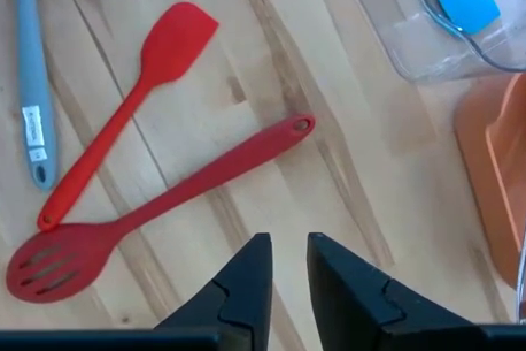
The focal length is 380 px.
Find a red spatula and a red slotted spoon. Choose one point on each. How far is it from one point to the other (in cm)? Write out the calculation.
Red spatula: at (183, 31), depth ≈ 28.4 cm
Red slotted spoon: at (57, 261), depth ≈ 28.9 cm
Gap across the image ≈ 20.2 cm
Depth gap = 28.9 − 28.4 = 0.5 cm
Total distance = √(gap across the image² + depth gap²) = √(20.2² + 0.5²) = 20.2 cm
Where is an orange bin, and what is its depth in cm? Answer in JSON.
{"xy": [501, 109], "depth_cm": 23.6}
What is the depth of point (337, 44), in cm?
29.8
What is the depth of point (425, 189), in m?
0.314
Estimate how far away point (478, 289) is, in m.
0.325
